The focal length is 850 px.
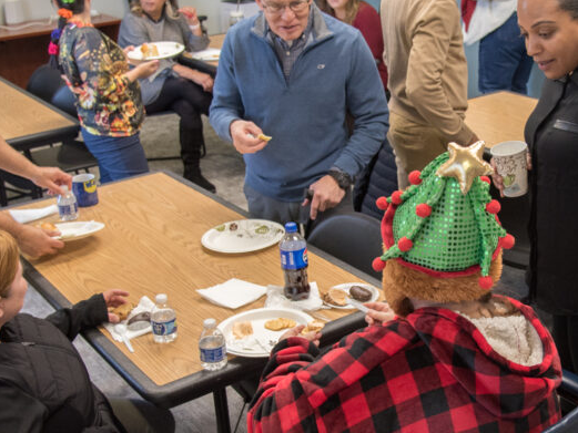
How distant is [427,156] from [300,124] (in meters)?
0.60

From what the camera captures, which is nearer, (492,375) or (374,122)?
(492,375)

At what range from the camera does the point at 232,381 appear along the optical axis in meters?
1.98

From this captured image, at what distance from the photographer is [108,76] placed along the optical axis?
3.64 meters

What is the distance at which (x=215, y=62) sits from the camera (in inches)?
209

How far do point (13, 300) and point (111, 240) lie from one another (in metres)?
0.88

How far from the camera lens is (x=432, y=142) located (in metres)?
3.09

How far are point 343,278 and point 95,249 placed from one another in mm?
791

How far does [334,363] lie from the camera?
145 centimetres

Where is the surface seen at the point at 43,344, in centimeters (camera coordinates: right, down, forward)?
(-53, 28, 191)

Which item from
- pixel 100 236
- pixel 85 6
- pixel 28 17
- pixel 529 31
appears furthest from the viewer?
pixel 28 17

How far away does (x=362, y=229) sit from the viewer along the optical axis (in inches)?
97.8

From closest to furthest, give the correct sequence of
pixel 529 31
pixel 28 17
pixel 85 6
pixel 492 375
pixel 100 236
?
1. pixel 492 375
2. pixel 529 31
3. pixel 100 236
4. pixel 85 6
5. pixel 28 17

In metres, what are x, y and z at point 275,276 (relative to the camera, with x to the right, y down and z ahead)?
(-0.03, 0.17, 2.37)

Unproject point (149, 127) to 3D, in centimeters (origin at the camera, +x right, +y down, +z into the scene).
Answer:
(-102, -66, 646)

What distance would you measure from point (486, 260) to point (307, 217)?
146cm

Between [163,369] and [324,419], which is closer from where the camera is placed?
[324,419]

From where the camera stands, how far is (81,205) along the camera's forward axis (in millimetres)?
2963

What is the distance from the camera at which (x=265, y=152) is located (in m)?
2.84

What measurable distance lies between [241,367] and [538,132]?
92 centimetres

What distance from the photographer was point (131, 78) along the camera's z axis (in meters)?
3.86

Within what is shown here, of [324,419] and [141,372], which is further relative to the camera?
[141,372]

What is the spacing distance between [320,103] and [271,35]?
0.87ft
